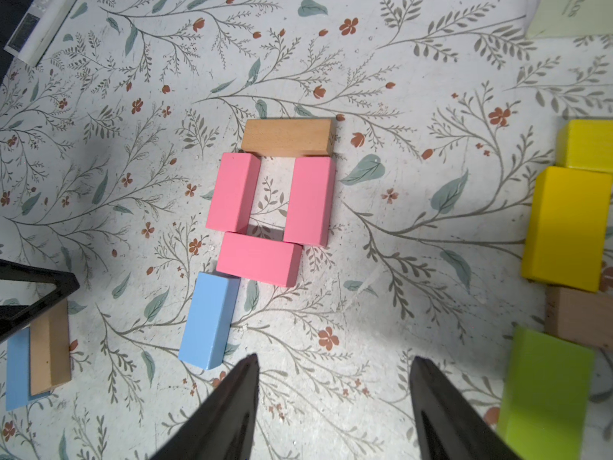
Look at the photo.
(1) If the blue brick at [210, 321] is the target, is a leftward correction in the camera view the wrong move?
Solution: no
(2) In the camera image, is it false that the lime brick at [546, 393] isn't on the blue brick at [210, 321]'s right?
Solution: yes
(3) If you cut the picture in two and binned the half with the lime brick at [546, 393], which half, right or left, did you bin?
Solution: right
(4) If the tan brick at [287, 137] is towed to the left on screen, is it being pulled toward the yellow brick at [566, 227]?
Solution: no
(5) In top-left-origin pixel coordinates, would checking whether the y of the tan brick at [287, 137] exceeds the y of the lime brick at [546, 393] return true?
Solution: no
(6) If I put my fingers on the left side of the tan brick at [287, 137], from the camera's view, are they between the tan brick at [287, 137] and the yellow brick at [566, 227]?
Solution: no
